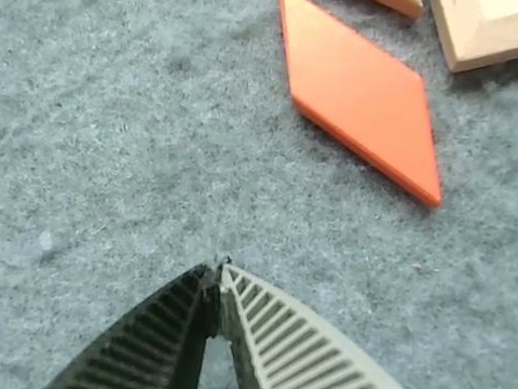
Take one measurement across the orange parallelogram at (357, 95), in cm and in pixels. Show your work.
Physical span ≈ 2.7 cm
Endpoints: (329, 134), (389, 53)
Apparent span = sqrt((389 - 329)^2 + (134 - 53)^2) = 101 px
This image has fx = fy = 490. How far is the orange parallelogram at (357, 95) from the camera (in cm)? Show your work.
Depth = focal length * physical span / apparent span = 490 * 2.7 / 101 = 13.1 cm
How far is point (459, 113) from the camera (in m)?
0.135
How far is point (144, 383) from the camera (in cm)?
9.0
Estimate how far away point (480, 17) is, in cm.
12.7
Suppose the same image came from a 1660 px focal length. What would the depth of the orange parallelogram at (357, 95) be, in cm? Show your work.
Depth = focal length * physical span / apparent span = 1660 * 2.7 / 101 = 44.4 cm
